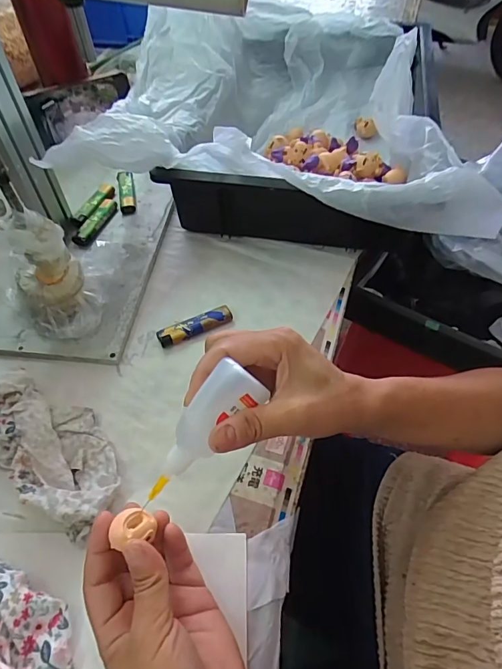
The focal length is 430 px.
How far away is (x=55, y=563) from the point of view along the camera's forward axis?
31.4 cm

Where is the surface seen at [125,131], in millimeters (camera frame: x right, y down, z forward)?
(-126, -202, 432)

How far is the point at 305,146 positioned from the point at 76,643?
52.6 centimetres

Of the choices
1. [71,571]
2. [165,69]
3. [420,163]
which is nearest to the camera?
[71,571]

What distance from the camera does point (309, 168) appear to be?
19.72 inches

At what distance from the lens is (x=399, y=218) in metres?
0.432

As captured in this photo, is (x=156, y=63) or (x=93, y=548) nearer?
(x=93, y=548)

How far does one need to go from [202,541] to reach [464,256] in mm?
585

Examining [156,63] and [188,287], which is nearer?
[188,287]

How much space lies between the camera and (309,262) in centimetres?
50.5

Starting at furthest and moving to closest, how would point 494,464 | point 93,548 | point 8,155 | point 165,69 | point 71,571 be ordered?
1. point 165,69
2. point 8,155
3. point 494,464
4. point 71,571
5. point 93,548

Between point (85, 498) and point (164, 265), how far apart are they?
281mm

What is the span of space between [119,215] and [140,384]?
253mm

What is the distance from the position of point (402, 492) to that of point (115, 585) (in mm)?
290

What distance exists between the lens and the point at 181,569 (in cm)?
29.2

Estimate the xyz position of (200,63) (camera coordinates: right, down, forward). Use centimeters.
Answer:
(-6.9, -36.3, 58.5)

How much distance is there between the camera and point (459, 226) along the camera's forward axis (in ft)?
1.469

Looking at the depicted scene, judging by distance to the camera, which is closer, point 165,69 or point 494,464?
point 494,464

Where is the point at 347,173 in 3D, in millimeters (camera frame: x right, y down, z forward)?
(108, -182, 496)

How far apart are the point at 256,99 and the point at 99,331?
464 millimetres

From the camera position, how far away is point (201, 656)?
0.249 metres

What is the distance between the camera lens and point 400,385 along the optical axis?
32.2cm

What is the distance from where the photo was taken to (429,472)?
0.448 meters
